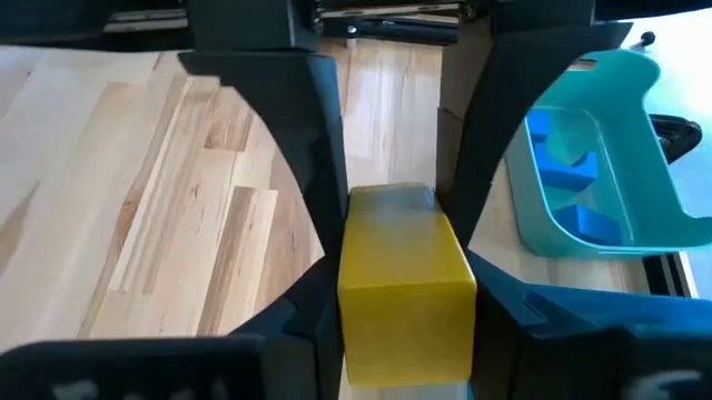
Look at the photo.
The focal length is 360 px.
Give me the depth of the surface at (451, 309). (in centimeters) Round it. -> About 8 centimeters
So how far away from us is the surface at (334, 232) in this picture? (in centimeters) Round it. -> About 11 centimeters
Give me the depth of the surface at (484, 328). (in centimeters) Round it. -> About 7 centimeters
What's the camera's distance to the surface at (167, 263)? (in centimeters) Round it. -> About 33 centimeters
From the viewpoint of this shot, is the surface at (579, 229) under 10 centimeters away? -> No
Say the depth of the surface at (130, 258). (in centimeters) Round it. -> About 33 centimeters
